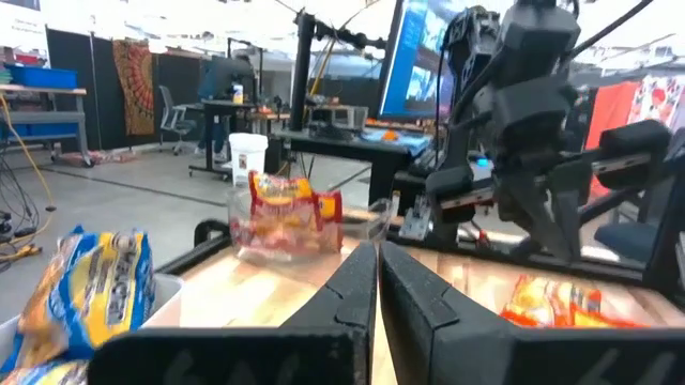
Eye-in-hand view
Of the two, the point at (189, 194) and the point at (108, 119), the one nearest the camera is the point at (189, 194).
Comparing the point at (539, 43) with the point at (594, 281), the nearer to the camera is the point at (539, 43).
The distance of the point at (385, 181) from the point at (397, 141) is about 14 centimeters.
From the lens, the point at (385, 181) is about 111 centimeters away.
